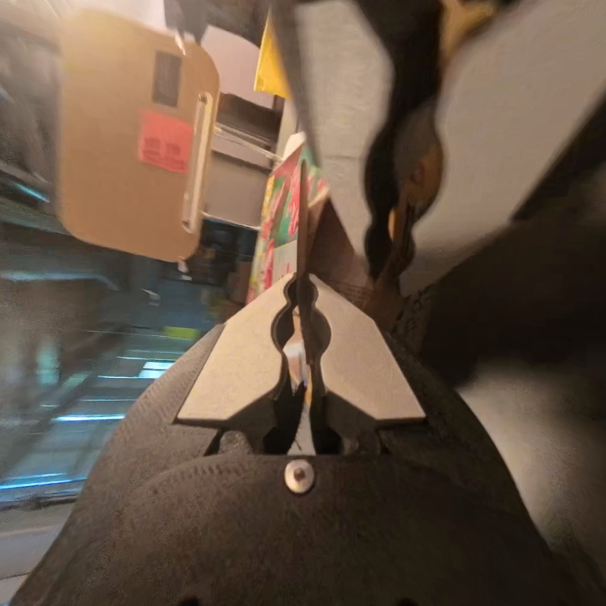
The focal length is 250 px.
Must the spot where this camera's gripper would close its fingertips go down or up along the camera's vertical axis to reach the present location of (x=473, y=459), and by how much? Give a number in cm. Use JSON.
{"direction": "down", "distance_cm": 5.0}

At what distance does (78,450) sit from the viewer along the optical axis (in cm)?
385.8

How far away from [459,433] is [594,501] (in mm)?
71

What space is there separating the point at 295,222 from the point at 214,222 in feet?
14.511

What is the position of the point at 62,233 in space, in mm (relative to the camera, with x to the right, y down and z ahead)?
(-3291, -947, 3476)

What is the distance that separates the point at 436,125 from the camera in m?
0.060

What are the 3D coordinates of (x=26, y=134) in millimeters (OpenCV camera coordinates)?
(-2820, -1720, 2597)

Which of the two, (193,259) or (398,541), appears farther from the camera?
(193,259)

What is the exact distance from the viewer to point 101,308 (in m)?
4.708

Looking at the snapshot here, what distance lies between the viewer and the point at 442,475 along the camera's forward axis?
54 mm

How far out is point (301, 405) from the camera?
15.9cm

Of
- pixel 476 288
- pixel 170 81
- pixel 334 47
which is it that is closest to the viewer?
pixel 334 47

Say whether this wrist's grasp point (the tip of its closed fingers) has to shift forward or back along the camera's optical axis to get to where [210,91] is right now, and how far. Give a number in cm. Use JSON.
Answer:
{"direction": "forward", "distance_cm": 25.5}

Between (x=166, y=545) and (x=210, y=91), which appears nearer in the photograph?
(x=166, y=545)

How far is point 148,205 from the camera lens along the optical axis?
447mm

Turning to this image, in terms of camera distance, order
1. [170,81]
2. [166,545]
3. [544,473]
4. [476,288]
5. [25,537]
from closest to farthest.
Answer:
[166,545], [544,473], [476,288], [170,81], [25,537]

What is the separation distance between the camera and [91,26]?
0.380 metres

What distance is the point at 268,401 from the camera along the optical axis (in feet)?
0.225

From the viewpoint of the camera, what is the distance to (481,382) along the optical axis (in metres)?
0.122

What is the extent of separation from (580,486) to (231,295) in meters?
3.971

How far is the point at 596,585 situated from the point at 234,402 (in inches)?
5.09

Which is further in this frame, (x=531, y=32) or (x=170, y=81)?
(x=170, y=81)

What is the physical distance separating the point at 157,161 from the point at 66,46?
19.1 cm

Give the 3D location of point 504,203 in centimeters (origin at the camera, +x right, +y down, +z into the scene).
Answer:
(4.9, -2.4, 6.2)

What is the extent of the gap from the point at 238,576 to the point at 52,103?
4771 millimetres

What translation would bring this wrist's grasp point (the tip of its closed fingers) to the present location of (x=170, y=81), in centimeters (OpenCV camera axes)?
(-21.0, -33.5, 25.0)

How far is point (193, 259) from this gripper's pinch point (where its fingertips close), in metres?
4.912
